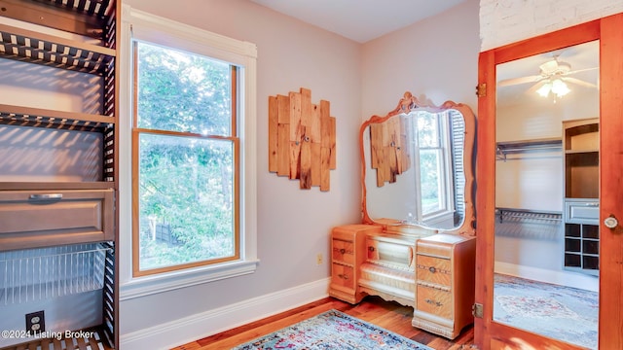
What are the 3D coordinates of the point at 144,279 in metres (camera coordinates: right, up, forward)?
(-1.09, -0.68, 2.12)

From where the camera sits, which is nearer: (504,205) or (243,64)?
(504,205)

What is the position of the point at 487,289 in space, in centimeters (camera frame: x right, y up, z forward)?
(116, -76, 215)

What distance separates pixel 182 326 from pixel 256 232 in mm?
846

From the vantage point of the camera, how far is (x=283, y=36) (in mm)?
2900

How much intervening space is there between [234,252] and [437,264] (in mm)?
1571

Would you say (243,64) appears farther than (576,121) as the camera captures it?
Yes

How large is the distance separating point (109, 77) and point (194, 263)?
4.46ft

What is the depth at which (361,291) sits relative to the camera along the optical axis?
301 cm

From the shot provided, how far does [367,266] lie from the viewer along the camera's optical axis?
9.80 ft

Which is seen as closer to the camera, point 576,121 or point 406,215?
point 576,121

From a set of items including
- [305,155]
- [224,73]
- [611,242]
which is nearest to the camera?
[611,242]

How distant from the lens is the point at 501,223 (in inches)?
83.7

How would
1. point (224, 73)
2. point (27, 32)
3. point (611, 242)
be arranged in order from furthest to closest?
point (224, 73) → point (611, 242) → point (27, 32)

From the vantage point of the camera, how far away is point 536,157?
6.66 ft

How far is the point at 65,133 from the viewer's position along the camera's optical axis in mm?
1831

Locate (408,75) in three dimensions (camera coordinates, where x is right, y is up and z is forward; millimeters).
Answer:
(941, 970, 3156)

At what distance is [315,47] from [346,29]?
1.21 feet

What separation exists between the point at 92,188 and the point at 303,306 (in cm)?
208

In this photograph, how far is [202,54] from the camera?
7.88ft

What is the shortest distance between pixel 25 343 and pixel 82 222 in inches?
30.9

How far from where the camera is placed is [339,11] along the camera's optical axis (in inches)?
112

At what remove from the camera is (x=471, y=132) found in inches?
104
